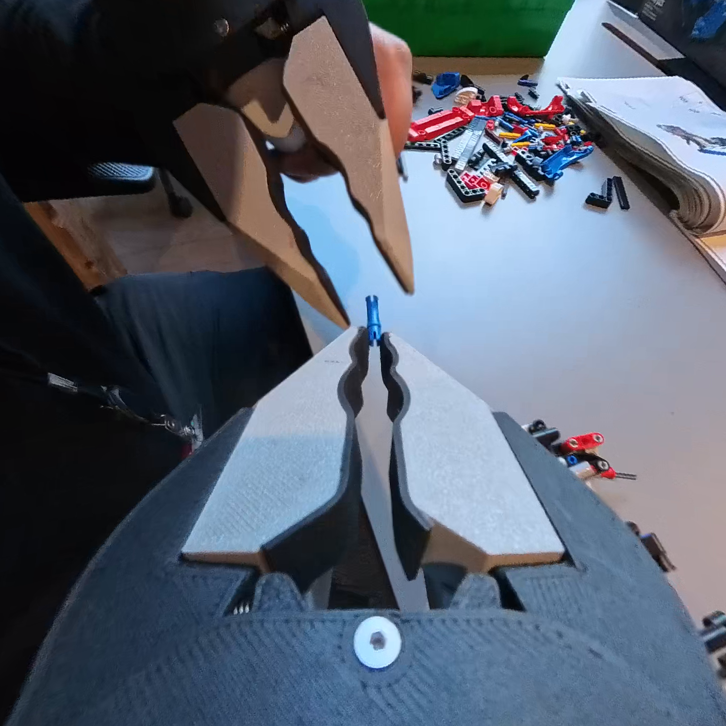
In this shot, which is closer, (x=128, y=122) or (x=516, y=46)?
(x=128, y=122)

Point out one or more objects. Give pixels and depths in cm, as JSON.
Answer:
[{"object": "small blue pin", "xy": [371, 313], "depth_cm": 15.4}, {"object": "open instruction booklet", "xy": [716, 160], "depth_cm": 35.6}]

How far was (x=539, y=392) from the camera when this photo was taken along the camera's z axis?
0.27 m

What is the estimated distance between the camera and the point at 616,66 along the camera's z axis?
1.747 feet

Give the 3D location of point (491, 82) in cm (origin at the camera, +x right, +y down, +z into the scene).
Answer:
(16.0, -34.3, 48.6)

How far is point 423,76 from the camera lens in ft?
1.53

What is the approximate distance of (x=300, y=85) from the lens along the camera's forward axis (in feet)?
0.48

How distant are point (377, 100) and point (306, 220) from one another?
0.669ft

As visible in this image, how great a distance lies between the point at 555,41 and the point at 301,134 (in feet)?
1.94

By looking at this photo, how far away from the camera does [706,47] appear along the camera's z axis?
0.54 m

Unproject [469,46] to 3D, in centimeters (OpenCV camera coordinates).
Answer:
(13.8, -39.8, 50.3)

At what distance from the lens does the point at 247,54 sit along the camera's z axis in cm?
15.5

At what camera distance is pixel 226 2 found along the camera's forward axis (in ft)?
0.47

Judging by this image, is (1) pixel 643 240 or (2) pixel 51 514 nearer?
(2) pixel 51 514

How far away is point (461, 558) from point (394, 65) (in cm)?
19.9

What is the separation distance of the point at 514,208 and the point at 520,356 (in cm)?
16.6

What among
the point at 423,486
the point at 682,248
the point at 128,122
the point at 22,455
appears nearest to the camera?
the point at 423,486

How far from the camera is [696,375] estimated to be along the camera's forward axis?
0.28m
